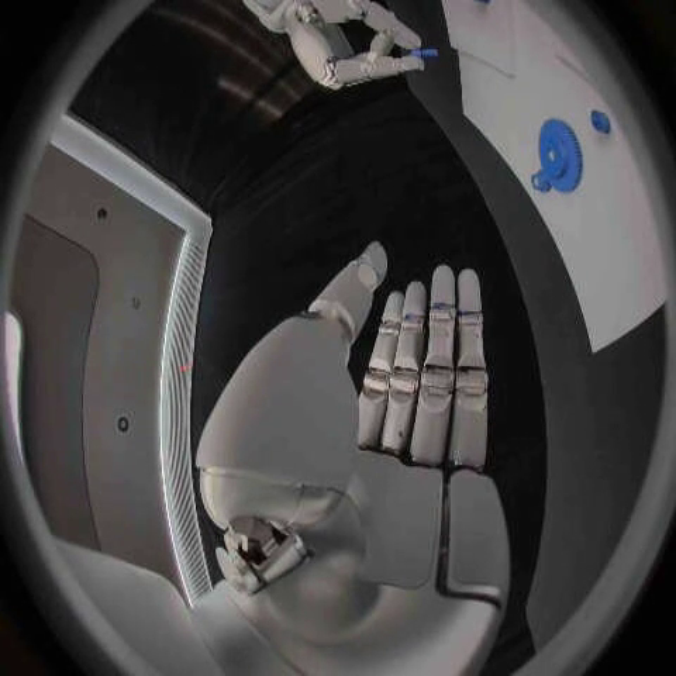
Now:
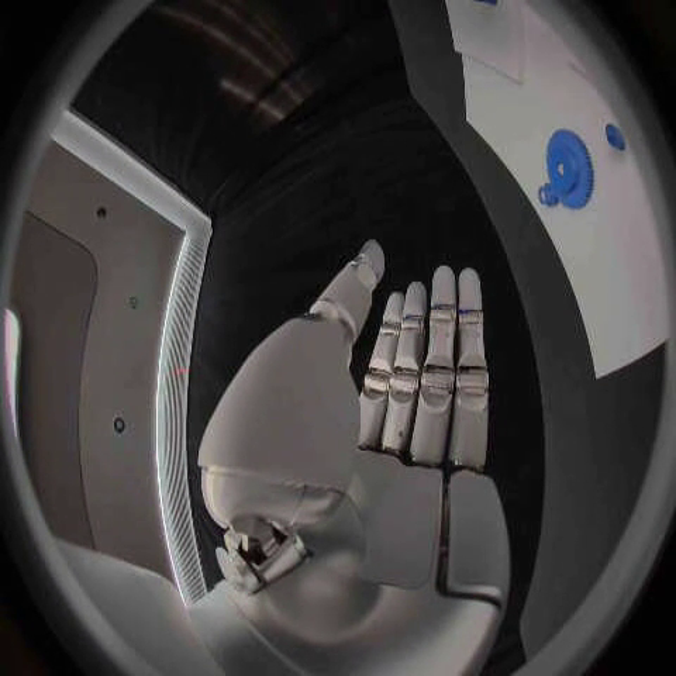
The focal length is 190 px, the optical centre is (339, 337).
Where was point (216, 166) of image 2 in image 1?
[215, 166]
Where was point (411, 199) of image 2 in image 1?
[411, 194]
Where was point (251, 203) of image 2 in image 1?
[251, 201]
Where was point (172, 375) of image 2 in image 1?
[175, 373]
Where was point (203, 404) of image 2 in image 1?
[204, 403]
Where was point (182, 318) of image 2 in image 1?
[183, 318]
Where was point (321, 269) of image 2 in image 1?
[322, 265]
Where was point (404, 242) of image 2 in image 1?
[404, 237]
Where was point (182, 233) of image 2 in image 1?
[182, 232]
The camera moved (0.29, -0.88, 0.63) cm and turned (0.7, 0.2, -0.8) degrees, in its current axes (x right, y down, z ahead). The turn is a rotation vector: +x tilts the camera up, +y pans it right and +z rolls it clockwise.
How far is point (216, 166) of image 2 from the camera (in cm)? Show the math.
In image 1: (215, 166)
Lens distortion: too large to triangulate
Depth by eye: about 102.6 cm
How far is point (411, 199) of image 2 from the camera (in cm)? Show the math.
In image 1: (411, 194)
Lens distortion: too large to triangulate
Depth by eye: about 67.3 cm
